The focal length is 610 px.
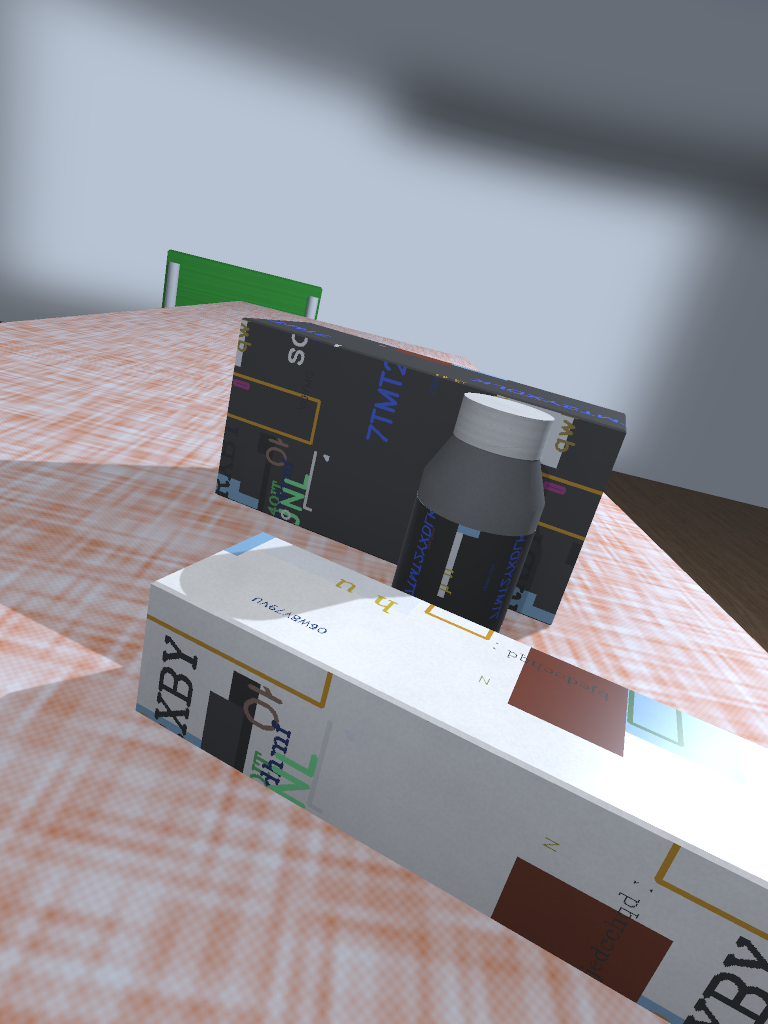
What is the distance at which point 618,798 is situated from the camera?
11.3cm

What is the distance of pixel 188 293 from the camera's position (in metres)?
1.66

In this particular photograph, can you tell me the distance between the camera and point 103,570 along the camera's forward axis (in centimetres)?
21.5

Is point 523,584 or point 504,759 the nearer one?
point 504,759

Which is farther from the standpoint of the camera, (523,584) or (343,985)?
(523,584)

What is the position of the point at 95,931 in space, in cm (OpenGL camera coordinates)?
(-5.1, -7.4, -10.7)

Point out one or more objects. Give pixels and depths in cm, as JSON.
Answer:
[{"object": "box", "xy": [373, 437], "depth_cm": 26.6}]

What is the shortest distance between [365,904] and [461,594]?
0.310 feet

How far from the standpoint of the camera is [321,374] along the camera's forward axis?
267mm

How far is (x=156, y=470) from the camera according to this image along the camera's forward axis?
0.32 metres

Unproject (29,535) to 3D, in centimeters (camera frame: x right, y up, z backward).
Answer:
(-13.2, -0.9, -22.5)

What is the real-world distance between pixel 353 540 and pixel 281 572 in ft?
0.40

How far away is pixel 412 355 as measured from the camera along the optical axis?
0.981ft

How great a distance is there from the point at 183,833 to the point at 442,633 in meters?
0.07

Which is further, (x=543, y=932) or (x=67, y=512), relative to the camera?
(x=67, y=512)

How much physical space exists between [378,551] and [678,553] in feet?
10.54

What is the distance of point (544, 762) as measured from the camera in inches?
4.60

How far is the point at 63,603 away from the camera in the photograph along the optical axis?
0.630ft
